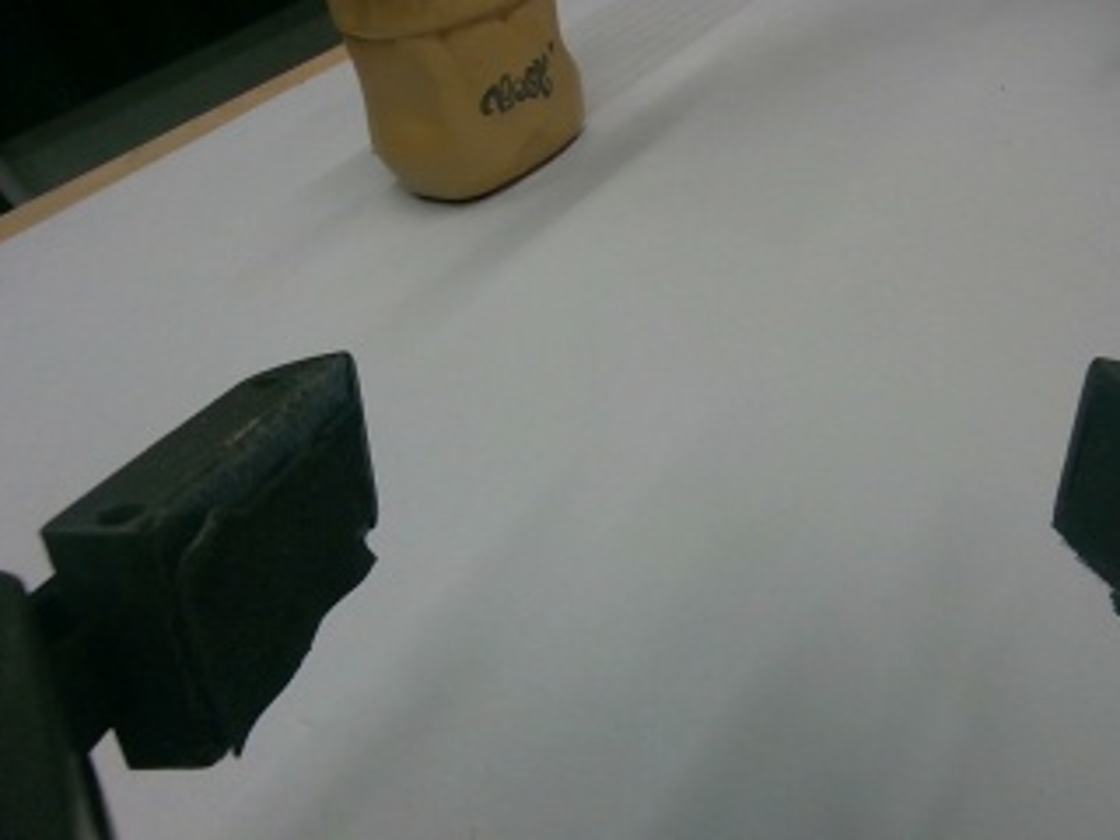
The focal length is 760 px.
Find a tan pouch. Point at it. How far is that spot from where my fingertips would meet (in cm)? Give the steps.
Where the fingertips would meet: at (695, 387), depth ≈ 10.8 cm
Tan pouch: at (467, 75), depth ≈ 25.7 cm
Ahead = object depth - fingertip depth = 25.7 - 10.8 = 14.9 cm
Right of the fingertips ≈ -7.1 cm
Down from the fingertips ≈ -11.3 cm
Straight-line distance = sqrt(ahead^2 + right^2 + down^2) = sqrt(14.9^2 + (-7.1)^2 + (-11.3)^2) = 20.0 cm
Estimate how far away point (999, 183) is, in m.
0.241
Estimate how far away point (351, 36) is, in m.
0.257
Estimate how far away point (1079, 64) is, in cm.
28.7
